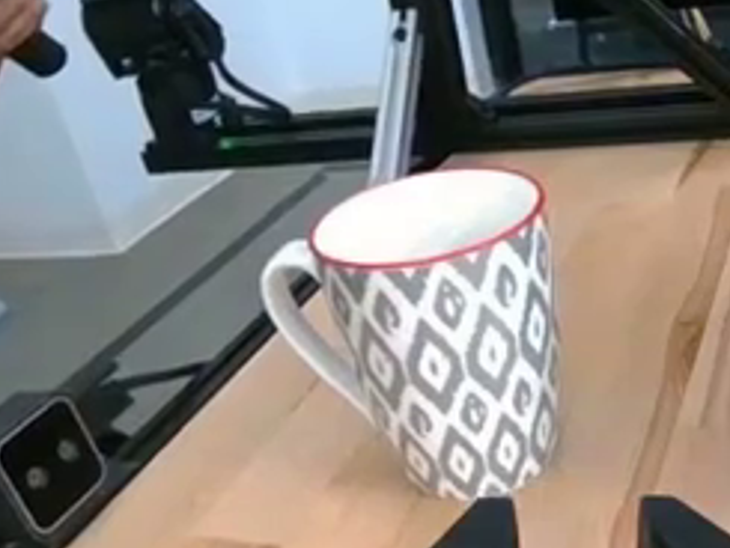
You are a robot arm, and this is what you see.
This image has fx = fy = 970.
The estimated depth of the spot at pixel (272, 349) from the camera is 51.6 centimetres.
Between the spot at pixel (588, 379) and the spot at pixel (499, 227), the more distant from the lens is the spot at pixel (588, 379).
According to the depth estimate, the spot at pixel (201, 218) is 325.2 centimetres from the camera.
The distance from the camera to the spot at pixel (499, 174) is 36.8 centimetres.
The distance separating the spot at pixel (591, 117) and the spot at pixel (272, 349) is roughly 31.5 centimetres.
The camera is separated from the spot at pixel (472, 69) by 73.4 centimetres.
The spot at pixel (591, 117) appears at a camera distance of 69.5 centimetres.
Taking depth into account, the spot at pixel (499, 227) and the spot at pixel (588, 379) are 10.3 centimetres apart.
